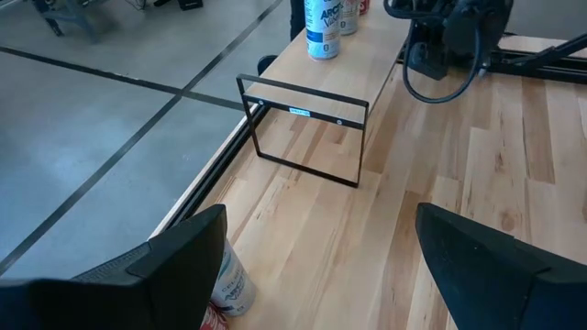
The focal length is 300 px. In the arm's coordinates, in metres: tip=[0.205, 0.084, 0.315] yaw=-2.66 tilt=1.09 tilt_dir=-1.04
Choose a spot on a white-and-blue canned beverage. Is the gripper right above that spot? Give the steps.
White-and-blue canned beverage: pixel (326, 19)
Where the gripper would land: below the image
Error right in the image: about 0.029 m
Error up in the image: about 0.423 m
Image right, in the arm's axes = (cos(yaw), sin(yaw)) = (cos(-2.66), sin(-2.66)) = (-0.886, -0.463)
Image up, in the arm's axes = (-sin(yaw), cos(yaw)) = (0.463, -0.886)
Move = error right * image right + error up * image up = 0.029 * (-0.886, -0.463) + 0.423 * (0.463, -0.886) = (0.170, -0.388) m
Goal = tip + move = (0.205, 0.084) + (0.170, -0.388) = (0.375, -0.304) m
Length of the move = sqrt(0.170^2 + (-0.388)^2) = 0.424 m
Lined up (within 0.02 m)? 0.424 >= 0.02, so no
